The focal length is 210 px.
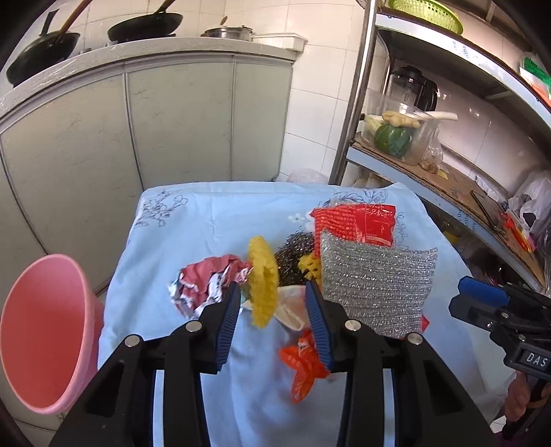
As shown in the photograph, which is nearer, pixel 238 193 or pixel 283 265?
pixel 283 265

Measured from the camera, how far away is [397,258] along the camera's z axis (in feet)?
0.52

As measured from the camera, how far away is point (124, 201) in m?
0.54

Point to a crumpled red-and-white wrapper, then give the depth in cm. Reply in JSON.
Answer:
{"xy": [206, 281], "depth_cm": 15.8}

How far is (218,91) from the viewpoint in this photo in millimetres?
602

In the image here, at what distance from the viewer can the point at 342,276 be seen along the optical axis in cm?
14.7

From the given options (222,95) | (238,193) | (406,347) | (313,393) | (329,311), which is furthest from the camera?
(222,95)

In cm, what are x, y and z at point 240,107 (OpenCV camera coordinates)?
(-13.3, -49.7, 72.3)

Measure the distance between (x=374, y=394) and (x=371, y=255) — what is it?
0.424ft

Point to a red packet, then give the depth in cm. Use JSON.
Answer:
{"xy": [354, 224], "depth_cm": 18.0}

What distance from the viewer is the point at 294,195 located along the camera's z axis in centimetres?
32.1

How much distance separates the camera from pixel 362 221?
182 mm

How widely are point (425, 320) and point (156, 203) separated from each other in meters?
0.37

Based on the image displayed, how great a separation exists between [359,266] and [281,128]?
1036 mm

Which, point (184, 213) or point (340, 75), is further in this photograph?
point (340, 75)

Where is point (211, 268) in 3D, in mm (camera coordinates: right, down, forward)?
(-51, 28, 166)

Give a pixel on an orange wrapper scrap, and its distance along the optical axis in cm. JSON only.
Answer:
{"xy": [302, 363], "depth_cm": 13.1}

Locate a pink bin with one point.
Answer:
[41,329]

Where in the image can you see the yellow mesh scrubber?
(262, 285)

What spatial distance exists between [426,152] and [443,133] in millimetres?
302

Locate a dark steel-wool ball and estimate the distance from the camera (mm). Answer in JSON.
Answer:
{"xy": [297, 254], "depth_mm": 180}

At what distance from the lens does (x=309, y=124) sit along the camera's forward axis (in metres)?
0.94

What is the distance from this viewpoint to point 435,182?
0.41m
